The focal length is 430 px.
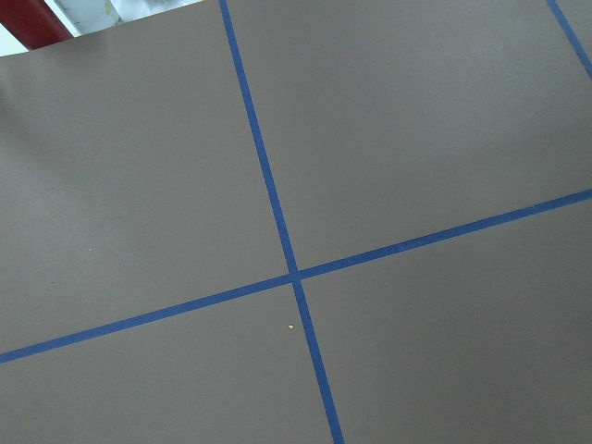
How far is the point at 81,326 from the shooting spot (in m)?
0.47

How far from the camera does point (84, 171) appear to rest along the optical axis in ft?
1.72

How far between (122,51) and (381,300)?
46.3 centimetres

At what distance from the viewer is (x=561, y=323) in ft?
1.40

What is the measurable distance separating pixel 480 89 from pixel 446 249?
0.20 meters

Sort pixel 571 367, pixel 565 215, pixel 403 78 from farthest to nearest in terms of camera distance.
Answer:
1. pixel 403 78
2. pixel 565 215
3. pixel 571 367

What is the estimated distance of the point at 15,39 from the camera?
0.62 meters

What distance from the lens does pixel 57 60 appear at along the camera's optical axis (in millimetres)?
578

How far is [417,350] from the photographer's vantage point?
1.419ft

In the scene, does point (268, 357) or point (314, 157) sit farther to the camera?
point (314, 157)

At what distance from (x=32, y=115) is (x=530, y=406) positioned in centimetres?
66.5

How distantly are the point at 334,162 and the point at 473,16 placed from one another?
10.41 inches

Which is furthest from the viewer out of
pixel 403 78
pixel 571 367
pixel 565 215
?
pixel 403 78

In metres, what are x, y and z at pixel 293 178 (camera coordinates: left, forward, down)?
(0.003, 0.499, -0.053)

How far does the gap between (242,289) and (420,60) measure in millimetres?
350

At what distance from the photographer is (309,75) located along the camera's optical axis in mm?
537

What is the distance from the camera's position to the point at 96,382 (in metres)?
0.45

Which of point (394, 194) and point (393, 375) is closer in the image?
point (393, 375)

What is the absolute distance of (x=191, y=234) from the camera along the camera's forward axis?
19.28 inches

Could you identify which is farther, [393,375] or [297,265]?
[297,265]

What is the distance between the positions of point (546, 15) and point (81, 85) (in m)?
0.60

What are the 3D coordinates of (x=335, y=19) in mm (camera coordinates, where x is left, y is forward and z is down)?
(-50, 558, -266)

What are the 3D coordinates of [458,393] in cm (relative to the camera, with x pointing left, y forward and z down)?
(-15.7, 41.8, 16.5)
